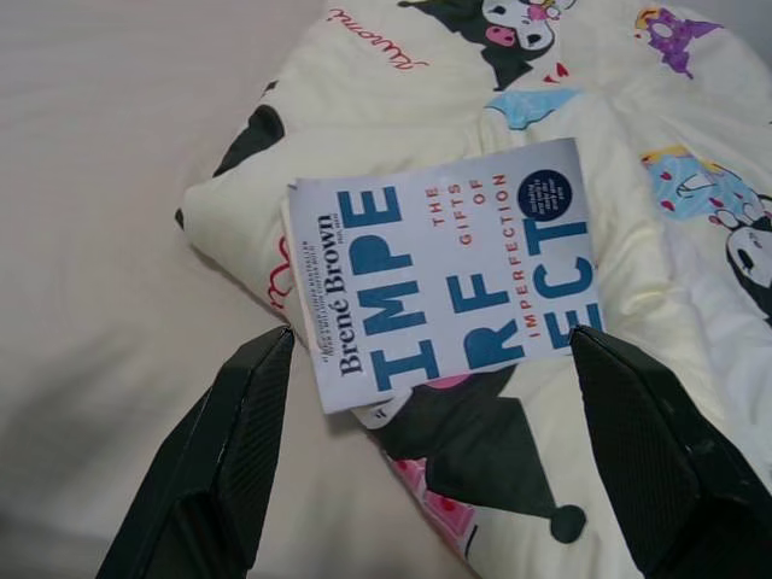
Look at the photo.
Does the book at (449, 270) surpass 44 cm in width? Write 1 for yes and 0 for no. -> 0
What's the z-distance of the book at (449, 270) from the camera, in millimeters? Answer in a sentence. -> The camera is separated from the book at (449, 270) by 321 mm.
